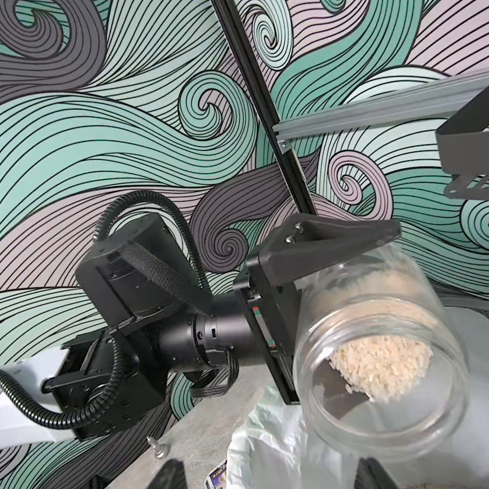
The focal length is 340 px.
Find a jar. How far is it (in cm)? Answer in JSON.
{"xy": [372, 296], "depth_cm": 16.8}
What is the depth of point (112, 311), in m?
0.24
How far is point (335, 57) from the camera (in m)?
0.54
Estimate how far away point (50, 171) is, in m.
0.59
